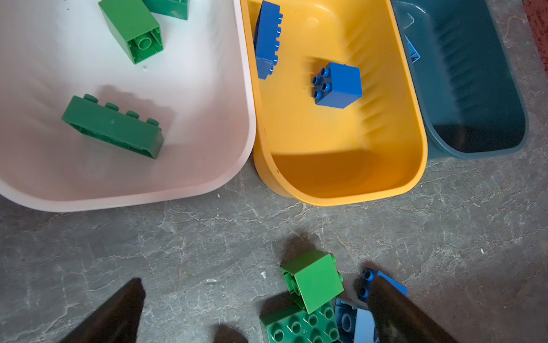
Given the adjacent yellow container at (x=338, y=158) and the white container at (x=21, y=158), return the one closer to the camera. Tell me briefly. That would be the white container.
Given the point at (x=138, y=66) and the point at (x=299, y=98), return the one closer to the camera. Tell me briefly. That would be the point at (x=138, y=66).
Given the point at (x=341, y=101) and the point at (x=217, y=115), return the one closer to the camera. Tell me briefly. That would be the point at (x=217, y=115).
